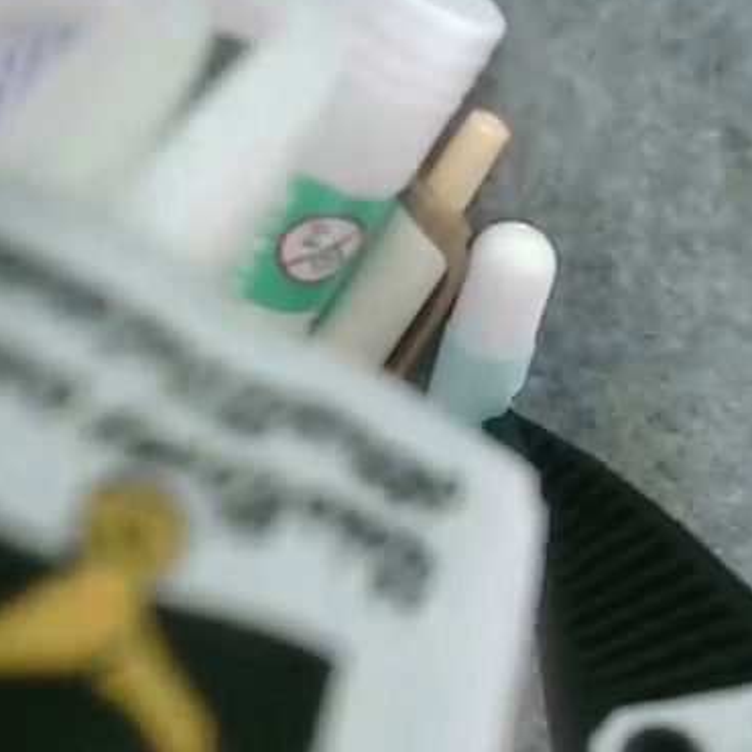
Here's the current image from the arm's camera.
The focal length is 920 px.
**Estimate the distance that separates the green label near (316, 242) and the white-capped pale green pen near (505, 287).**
around 0.9 inches

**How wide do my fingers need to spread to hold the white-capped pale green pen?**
around 0.4 inches

